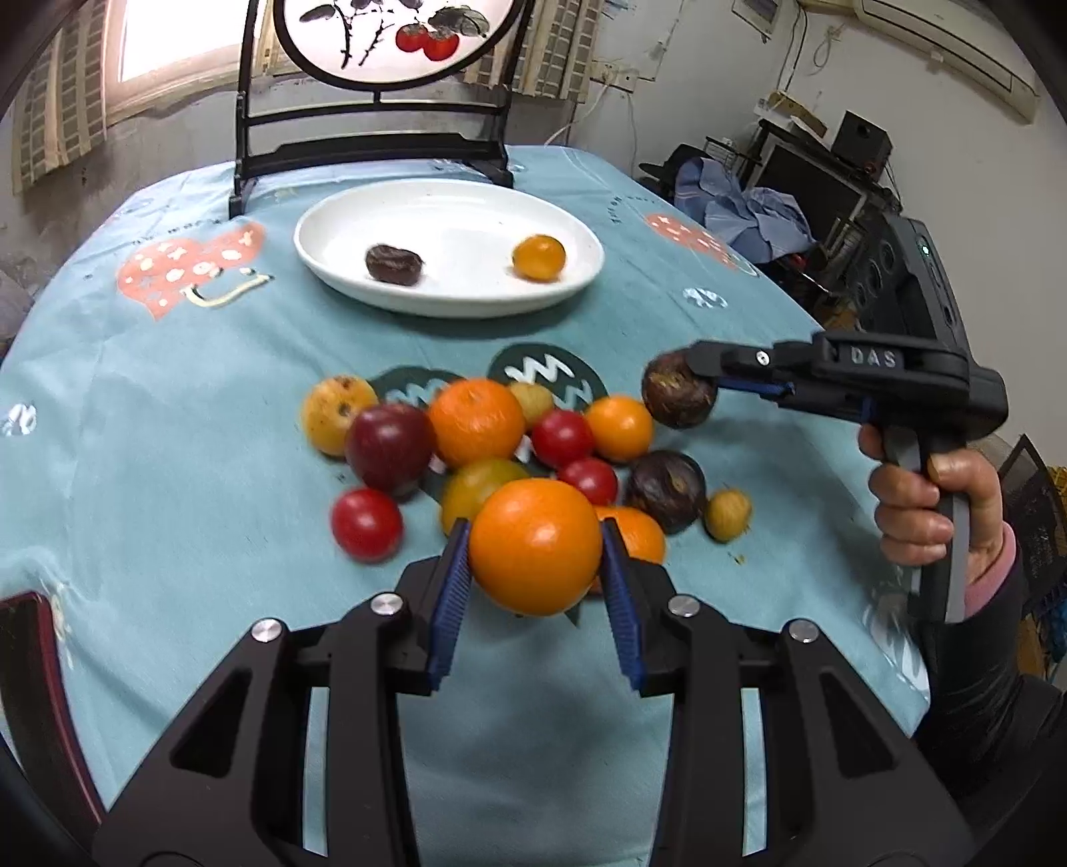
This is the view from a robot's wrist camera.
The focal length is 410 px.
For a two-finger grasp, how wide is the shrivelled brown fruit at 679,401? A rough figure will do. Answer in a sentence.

The breadth of the shrivelled brown fruit at 679,401 is about 0.04 metres.

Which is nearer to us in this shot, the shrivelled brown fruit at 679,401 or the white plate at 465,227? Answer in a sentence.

In this photo, of the shrivelled brown fruit at 679,401 and the white plate at 465,227, the one closer to the camera is the shrivelled brown fruit.

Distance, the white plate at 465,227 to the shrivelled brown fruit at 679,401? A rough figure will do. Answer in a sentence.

Taking depth into account, the white plate at 465,227 and the shrivelled brown fruit at 679,401 are 0.29 metres apart.

